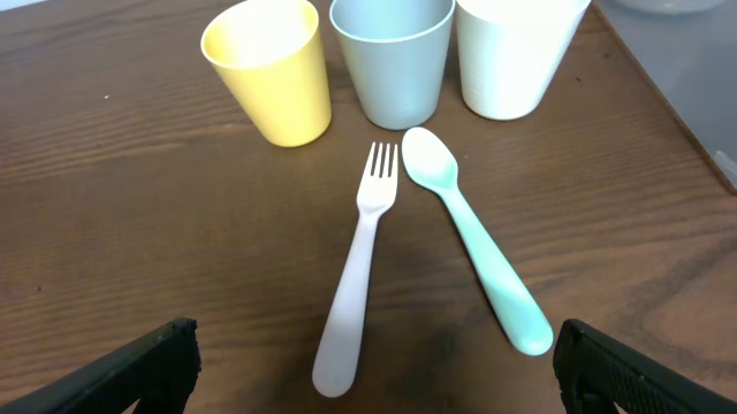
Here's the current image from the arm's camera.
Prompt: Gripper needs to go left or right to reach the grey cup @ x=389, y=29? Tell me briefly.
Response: The answer is right.

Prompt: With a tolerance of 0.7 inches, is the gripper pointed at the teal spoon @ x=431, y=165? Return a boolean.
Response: false

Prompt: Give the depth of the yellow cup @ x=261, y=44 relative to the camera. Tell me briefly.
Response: Around 10.5 inches.

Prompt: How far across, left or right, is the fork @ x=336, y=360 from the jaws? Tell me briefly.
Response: 0.7 inches to the left.

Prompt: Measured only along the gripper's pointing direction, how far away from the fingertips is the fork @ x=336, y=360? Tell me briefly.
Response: Close to 2.7 inches.

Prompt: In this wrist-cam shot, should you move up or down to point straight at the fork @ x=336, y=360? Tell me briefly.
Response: It's down.

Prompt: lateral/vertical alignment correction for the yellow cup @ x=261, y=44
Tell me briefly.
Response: Just 3.1 inches to the left and 2.4 inches up.

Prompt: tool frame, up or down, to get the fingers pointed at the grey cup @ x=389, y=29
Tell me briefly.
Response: The gripper should go up.

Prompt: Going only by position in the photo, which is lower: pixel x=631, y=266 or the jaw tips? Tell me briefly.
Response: In the photo, the jaw tips appear lower than pixel x=631, y=266.

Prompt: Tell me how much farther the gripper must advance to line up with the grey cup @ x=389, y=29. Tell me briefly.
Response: 9.1 inches in the pointing direction.

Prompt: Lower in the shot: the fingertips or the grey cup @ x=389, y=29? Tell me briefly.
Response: The fingertips are lower in the shot.

